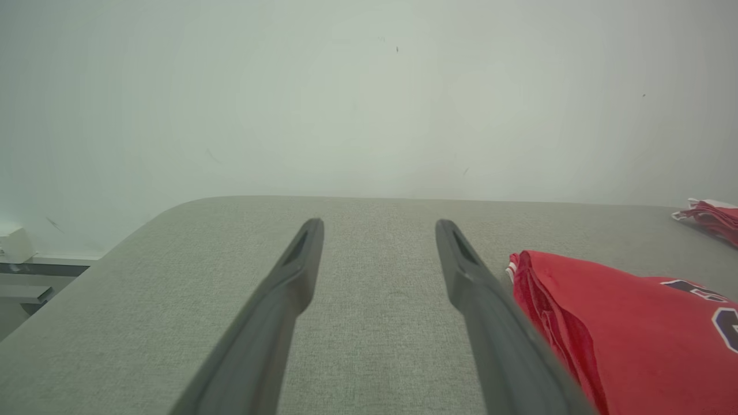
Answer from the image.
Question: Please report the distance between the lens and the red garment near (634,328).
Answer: ~19.5 centimeters

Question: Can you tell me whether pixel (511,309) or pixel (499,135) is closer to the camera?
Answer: pixel (511,309)

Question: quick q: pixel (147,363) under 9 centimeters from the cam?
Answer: no

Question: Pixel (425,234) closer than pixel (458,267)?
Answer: no

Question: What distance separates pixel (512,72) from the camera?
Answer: ~58.5 centimeters

